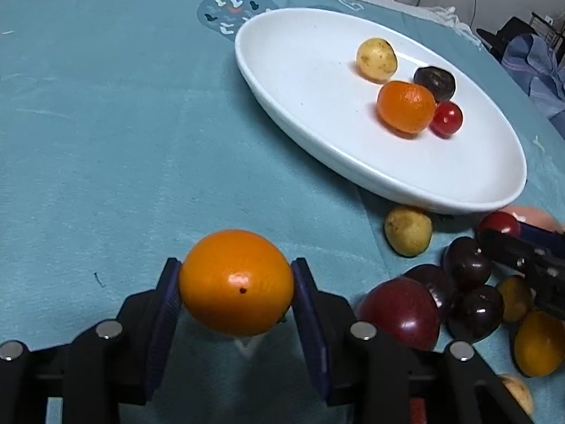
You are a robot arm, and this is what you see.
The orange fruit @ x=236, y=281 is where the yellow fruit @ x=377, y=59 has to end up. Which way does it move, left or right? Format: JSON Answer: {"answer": "left"}
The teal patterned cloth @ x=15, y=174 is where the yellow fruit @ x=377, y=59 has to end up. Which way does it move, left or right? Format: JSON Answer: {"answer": "left"}
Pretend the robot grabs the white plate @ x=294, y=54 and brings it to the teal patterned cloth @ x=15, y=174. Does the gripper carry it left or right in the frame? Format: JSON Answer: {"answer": "left"}
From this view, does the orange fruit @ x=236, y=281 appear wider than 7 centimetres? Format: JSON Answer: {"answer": false}
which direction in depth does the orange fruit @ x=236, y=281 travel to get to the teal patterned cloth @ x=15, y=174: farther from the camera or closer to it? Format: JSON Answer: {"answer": "farther"}
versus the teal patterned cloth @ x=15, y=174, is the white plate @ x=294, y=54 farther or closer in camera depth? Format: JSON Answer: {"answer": "farther"}
